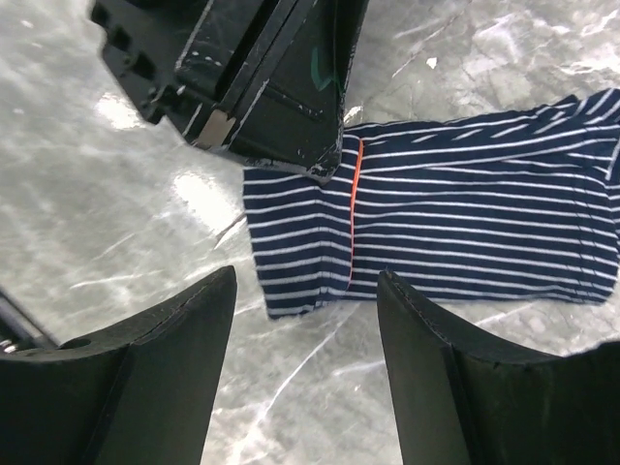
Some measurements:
State how much farther from the camera the surface at x=465, y=197 is than the surface at x=212, y=345.
The gap is 76 mm.
Depth reading at the surface at x=446, y=63?
The depth is 193 mm.
how much farther is the surface at x=42, y=267 compared to the surface at x=36, y=446
160 mm more distance.
Pick the nearer of the surface at x=160, y=174 and the surface at x=251, y=34.
The surface at x=251, y=34 is closer.
Calculate the distance from the surface at x=465, y=197 to the surface at x=160, y=174.
161 mm
